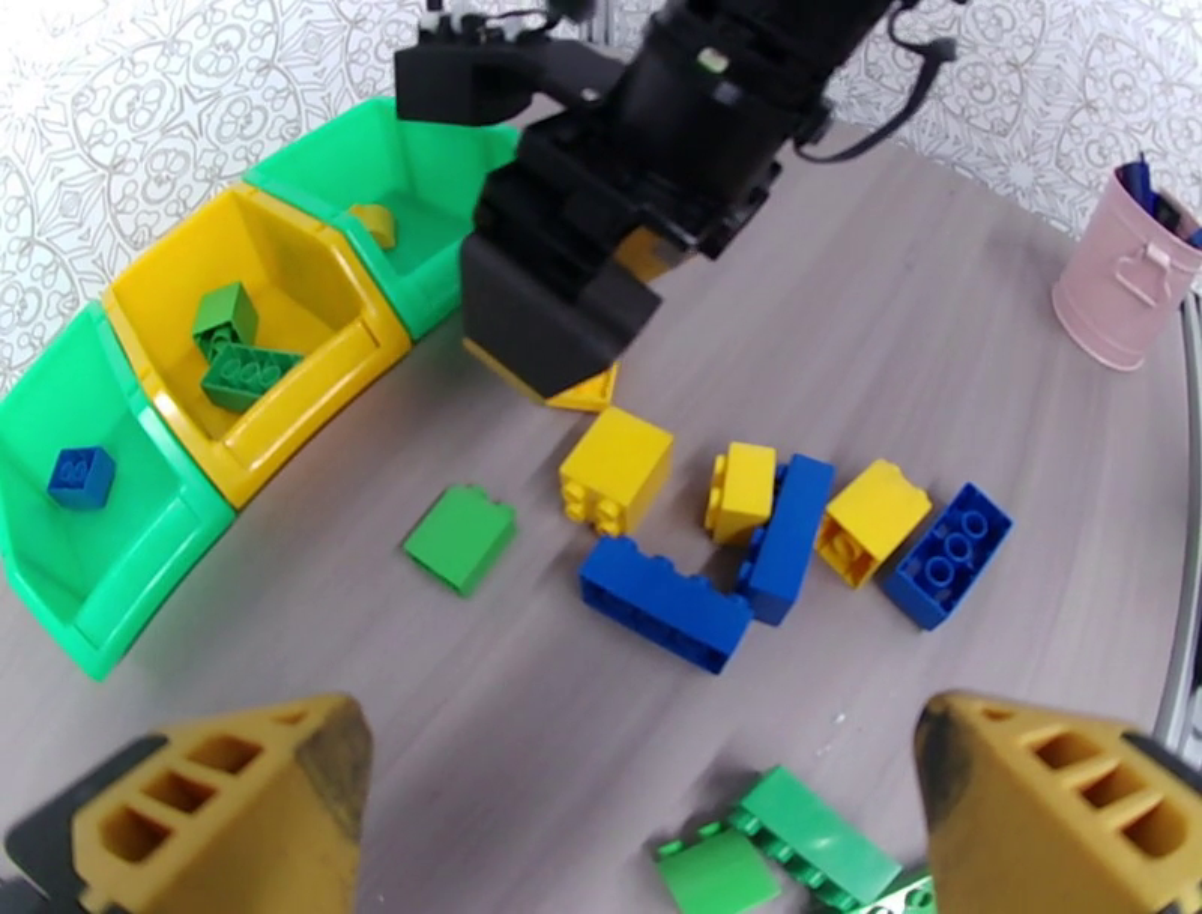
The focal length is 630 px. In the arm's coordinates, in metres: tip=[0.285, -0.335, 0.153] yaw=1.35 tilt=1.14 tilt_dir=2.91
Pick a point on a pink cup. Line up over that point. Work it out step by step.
Pink cup: pixel (1127, 272)
Spot straight below the gripper: (629, 802)
Offset right in the image ≈ 0.312 m
Offset up in the image ≈ 0.233 m
Image right, in the arm's axes = (cos(yaw), sin(yaw)) = (cos(1.35), sin(1.35)) = (0.219, 0.976)
Image up, in the arm's axes = (-sin(yaw), cos(yaw)) = (-0.976, 0.219)
Move = offset right × image right + offset up × image up = 0.312 × (0.219, 0.976) + 0.233 × (-0.976, 0.219) = (-0.159, 0.356) m
Target = tip + move = (0.285, -0.335) + (-0.159, 0.356) = (0.126, 0.021) m
Length of the move = √((-0.159)² + 0.356²) = 0.390 m
Lined up before the move (within 0.02 m)? 0.390 ≥ 0.02, so no
